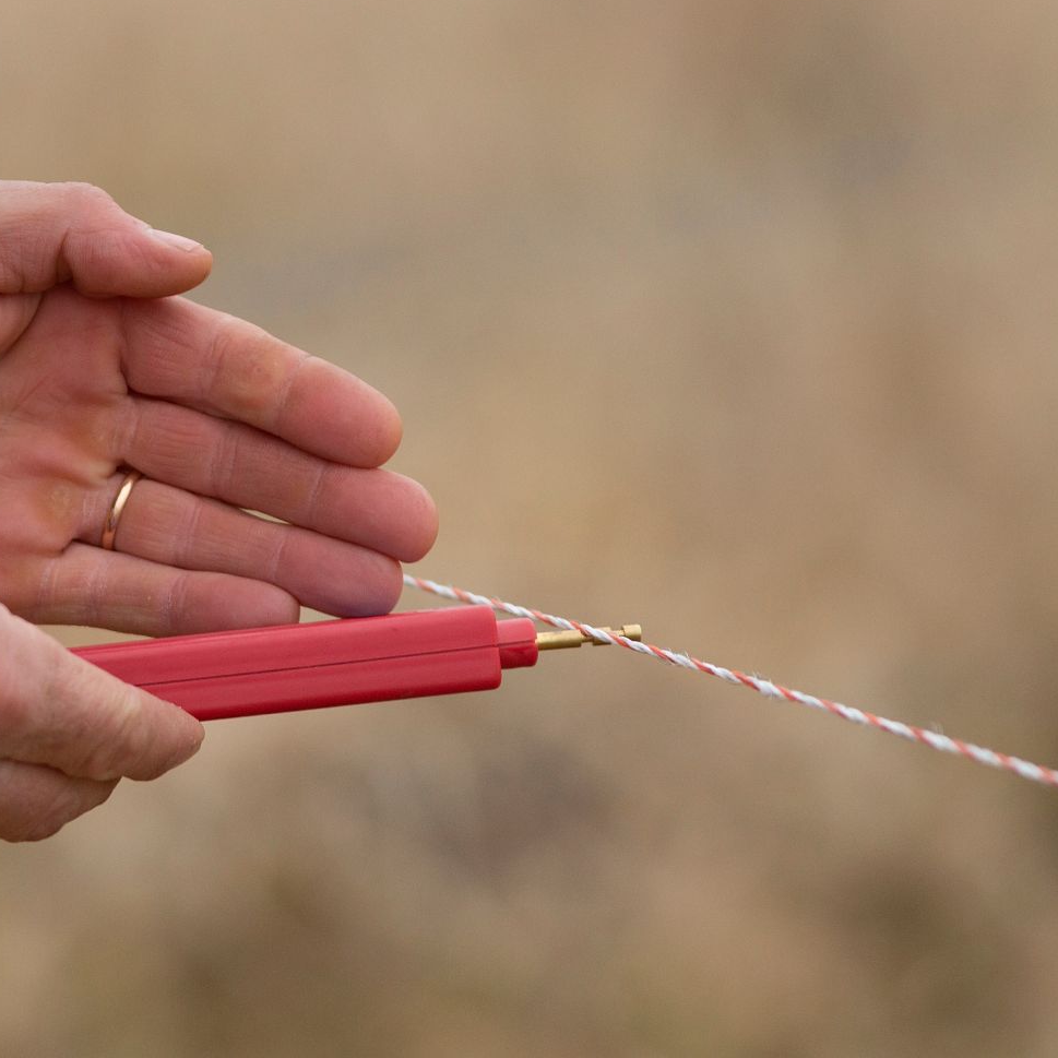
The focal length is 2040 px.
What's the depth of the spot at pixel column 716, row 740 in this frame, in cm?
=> 64.4 cm
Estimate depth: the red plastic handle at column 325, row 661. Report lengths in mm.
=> 454 mm
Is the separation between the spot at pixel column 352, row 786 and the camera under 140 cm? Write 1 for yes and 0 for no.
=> 1
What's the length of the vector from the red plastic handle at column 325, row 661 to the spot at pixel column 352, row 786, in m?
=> 0.203 m
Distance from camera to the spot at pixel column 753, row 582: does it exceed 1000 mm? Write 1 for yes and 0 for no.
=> 0
